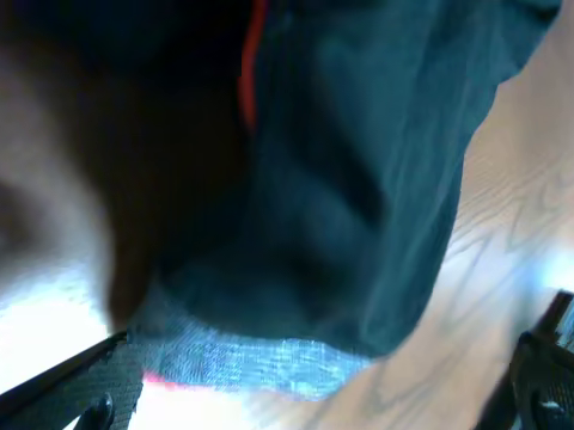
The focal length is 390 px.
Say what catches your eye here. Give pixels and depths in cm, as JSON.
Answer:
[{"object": "grey waistband", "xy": [260, 360], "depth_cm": 11.8}]

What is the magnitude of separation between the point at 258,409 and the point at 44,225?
0.402ft

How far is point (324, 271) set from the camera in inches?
4.09

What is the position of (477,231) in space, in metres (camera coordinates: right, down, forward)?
(0.165, 0.014, 0.323)

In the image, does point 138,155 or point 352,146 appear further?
point 138,155

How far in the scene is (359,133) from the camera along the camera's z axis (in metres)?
0.101

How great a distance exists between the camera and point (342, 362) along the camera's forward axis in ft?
0.427

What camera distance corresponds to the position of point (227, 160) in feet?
0.512

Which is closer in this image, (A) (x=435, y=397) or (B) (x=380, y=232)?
(B) (x=380, y=232)

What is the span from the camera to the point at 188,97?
14.2 cm

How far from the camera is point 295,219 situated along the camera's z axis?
103 millimetres

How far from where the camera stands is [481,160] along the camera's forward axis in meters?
0.310

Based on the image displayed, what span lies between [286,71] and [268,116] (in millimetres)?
13

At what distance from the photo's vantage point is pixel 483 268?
1.120ft

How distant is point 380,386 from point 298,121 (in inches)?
8.28

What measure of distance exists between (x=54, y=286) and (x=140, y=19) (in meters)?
0.087

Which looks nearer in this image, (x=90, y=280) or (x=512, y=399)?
(x=90, y=280)

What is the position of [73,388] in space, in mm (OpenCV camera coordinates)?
(-38, 31, 73)
